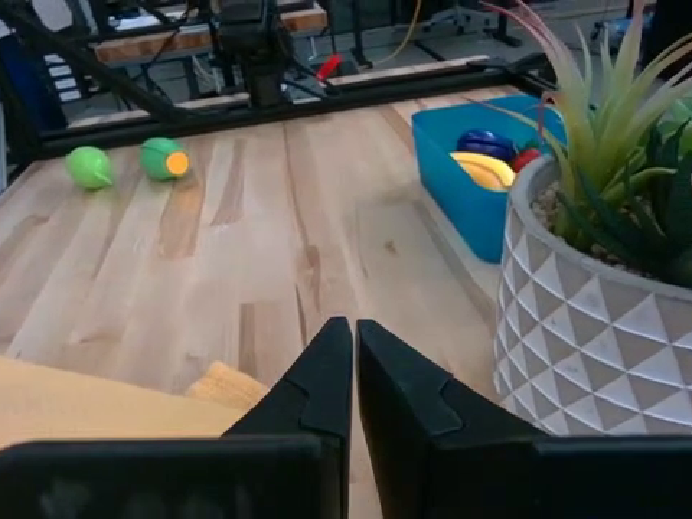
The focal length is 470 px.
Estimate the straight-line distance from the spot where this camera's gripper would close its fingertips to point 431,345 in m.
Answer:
0.21

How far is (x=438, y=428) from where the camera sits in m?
0.06

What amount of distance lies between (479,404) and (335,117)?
678 millimetres

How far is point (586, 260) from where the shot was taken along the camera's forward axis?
0.17 m

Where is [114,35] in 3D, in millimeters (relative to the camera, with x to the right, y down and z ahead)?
(-828, -803, 1619)

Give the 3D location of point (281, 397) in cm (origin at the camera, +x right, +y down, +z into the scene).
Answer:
(-0.9, 2.0, 6.9)

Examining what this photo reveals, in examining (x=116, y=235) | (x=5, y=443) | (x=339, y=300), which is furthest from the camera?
(x=116, y=235)

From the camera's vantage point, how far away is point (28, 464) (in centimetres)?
3.3

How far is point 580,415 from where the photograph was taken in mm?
197

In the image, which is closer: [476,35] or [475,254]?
[475,254]

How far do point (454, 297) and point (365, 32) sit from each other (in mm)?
4738

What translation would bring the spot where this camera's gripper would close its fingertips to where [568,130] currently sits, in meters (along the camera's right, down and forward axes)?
(0.079, -0.066, 0.070)

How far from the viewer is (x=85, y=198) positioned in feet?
1.80

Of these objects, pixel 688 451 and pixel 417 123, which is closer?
pixel 688 451

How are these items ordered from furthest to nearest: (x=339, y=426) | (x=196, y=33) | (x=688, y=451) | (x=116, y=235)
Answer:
(x=196, y=33) → (x=116, y=235) → (x=339, y=426) → (x=688, y=451)

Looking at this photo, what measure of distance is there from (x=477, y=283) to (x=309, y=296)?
0.13 meters

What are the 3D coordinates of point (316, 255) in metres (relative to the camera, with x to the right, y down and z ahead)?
(-0.026, -0.003, 0.403)

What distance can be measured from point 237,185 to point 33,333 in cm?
26.3

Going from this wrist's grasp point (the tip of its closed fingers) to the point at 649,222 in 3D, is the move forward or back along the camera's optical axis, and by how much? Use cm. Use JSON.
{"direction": "forward", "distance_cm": 5.5}

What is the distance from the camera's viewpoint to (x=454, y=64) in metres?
0.80

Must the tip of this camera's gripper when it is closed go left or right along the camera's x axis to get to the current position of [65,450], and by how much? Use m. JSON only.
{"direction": "left", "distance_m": 0.025}

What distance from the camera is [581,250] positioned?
0.623 ft

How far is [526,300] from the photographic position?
20.2 cm

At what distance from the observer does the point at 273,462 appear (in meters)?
0.04

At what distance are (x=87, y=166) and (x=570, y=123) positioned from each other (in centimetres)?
54.5

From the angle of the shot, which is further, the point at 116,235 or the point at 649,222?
the point at 116,235

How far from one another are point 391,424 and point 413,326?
250mm
